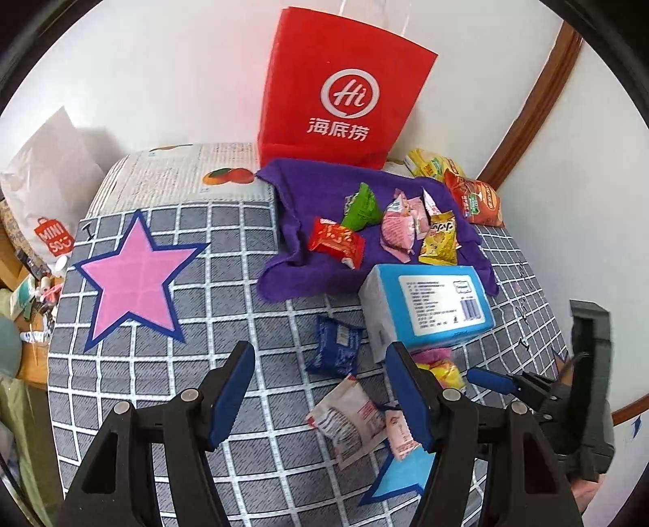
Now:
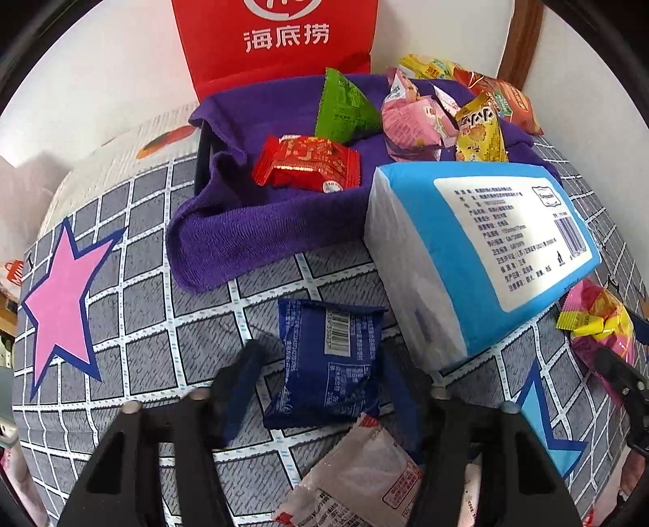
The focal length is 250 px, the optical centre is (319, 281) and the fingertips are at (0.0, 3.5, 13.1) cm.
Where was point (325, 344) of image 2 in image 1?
[337, 339]
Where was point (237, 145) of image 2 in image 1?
[294, 213]
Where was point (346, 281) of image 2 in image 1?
[347, 312]
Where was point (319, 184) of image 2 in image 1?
[341, 257]
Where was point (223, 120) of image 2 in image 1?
[287, 191]
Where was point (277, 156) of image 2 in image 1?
[322, 235]
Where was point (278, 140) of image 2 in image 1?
[320, 221]
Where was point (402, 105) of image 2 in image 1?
[397, 216]
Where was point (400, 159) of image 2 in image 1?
[386, 247]
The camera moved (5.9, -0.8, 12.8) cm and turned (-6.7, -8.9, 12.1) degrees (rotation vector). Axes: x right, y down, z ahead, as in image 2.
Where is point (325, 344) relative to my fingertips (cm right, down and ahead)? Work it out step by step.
In image 1: (337, 339)
Lens distortion: small
Without the rotation = (337, 339) rotated by (6.7, 8.9, -12.1) degrees = (385, 301)
Disparity in x = 385 - 325 = 60 px
Pixels from centre = 385 - 319 = 66 px
Depth = (focal length * move right - pixels from centre * move ahead) / disparity = (250 * 5.9 - 66 * 12.8) / 60 = (1475 - 844.8) / 60 = 630.2 / 60 = 10.5 cm
Right of the camera = (x - centre x) * depth / focal length = (325 - 319) * 10.5 / 250 = 0.3 cm
Down from the camera = (y - centre y) * depth / focal length = (344 - 281) * 10.5 / 250 = 2.6 cm
From the fingertips = (right, down, depth) - fingertips = (0.3, 2.6, 10.5) - (0.0, 3.5, 13.1) = (0.3, -0.9, -2.6) cm
Between the fingers? maybe
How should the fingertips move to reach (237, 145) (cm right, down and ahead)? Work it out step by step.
In image 1: (294, 213)
Lens distortion: too large to triangulate
Depth by eye ~ 17.5 cm
Right of the camera ~ -6.7 cm
Down from the camera ~ -11.2 cm
From the fingertips = (right, down, depth) - fingertips = (-6.7, -11.2, 17.5) - (0.0, 3.5, 13.1) = (-6.7, -14.7, 4.4) cm
Between the fingers? no
